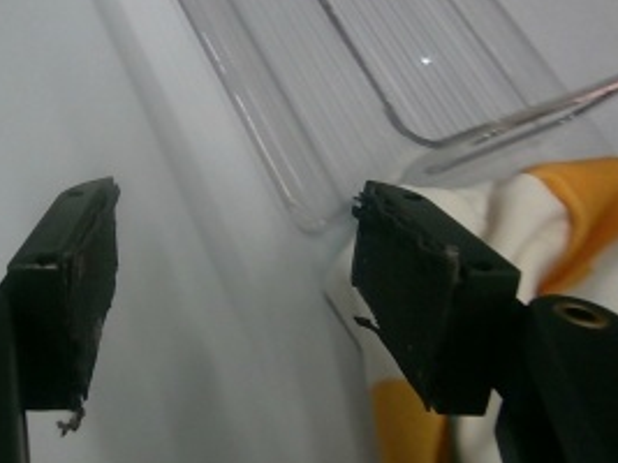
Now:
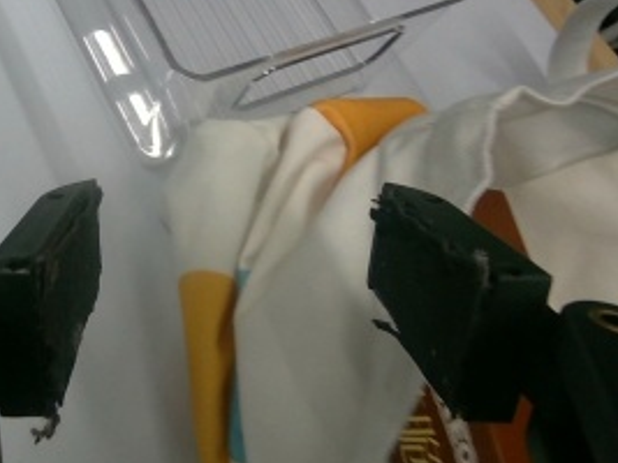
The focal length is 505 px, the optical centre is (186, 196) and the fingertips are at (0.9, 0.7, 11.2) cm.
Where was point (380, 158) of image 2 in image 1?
out of view
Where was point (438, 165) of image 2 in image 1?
out of view
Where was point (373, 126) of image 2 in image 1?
[602, 194]
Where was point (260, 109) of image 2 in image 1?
[449, 176]
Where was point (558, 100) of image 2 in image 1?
out of view
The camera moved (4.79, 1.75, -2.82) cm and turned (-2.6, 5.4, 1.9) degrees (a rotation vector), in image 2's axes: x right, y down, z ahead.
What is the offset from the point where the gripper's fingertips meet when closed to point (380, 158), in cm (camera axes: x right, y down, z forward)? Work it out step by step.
Same point in image 1: out of view, so can't triangulate
Depth ≈ 17.3 cm
Right of the camera = (x - centre x) × depth / focal length = (380 - 186) × 17.3 / 505 = 6.6 cm
Down from the camera = (y - centre y) × depth / focal length = (158 - 196) × 17.3 / 505 = -1.3 cm
From the fingertips = (right, down, depth) - fingertips = (6.6, -1.3, 17.3) - (0.9, 0.7, 11.2) = (5.7, -2.0, 6.1) cm
Between the fingers? no
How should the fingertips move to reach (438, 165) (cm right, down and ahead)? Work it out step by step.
Same point in image 1: out of view, so can't triangulate
Depth ≈ 15.0 cm
Right of the camera = (x - centre x) × depth / focal length = (438 - 186) × 15.0 / 505 = 7.5 cm
Down from the camera = (y - centre y) × depth / focal length = (165 - 196) × 15.0 / 505 = -0.9 cm
From the fingertips = (right, down, depth) - fingertips = (7.5, -0.9, 15.0) - (0.9, 0.7, 11.2) = (6.6, -1.6, 3.8) cm
Between the fingers? no
